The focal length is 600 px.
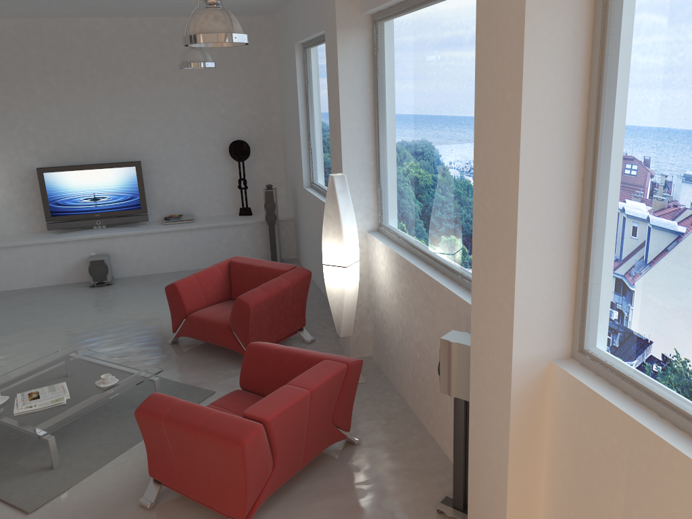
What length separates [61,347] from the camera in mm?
6163

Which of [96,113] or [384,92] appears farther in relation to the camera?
[96,113]

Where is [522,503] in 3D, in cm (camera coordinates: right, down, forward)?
(85, 118, 289)

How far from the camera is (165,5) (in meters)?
7.27

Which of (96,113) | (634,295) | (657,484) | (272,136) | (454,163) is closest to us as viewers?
(657,484)

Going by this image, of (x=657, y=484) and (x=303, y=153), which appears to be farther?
(x=303, y=153)

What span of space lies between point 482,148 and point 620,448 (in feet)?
4.50

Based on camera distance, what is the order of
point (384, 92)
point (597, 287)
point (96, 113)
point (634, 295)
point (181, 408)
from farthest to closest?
point (96, 113), point (384, 92), point (181, 408), point (597, 287), point (634, 295)

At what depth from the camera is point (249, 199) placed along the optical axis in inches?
365

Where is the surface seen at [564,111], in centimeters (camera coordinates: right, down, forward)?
(88, -60, 242)

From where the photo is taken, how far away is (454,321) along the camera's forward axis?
3.71 metres

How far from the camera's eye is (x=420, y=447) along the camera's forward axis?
419 cm

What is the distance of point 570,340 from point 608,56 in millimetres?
1221

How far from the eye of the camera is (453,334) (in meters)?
3.28

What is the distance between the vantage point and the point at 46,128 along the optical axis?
828 centimetres

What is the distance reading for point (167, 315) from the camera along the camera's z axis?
6.91 m

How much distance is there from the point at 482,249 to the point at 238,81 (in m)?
6.88

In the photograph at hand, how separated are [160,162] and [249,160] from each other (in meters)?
1.29

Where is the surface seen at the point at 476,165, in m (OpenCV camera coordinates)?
(0.60, -0.44, 2.79)

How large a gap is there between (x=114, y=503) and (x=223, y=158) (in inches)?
241

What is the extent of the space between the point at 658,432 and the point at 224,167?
25.5 ft

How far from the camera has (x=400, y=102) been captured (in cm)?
454

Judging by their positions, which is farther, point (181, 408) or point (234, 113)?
point (234, 113)
